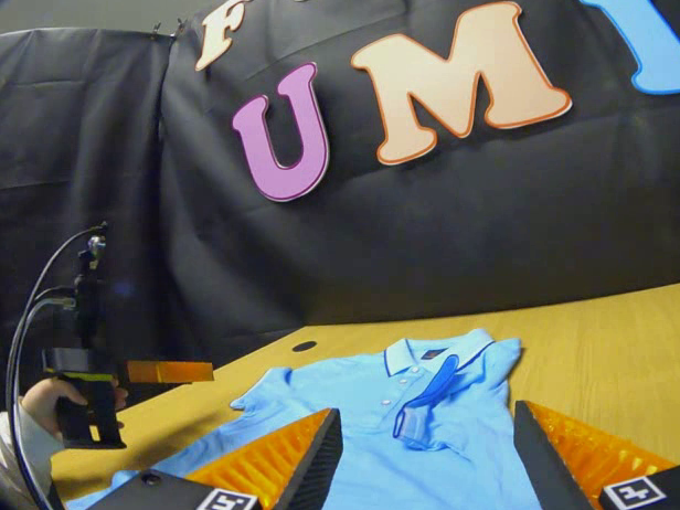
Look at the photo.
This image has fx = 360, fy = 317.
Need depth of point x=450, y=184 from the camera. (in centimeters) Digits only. 58.1
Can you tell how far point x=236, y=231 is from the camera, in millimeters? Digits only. 890
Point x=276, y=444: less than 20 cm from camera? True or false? True
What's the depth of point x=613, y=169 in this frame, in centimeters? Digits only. 41.7
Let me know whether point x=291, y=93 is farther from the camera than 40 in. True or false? False
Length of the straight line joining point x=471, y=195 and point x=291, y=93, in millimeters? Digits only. 479
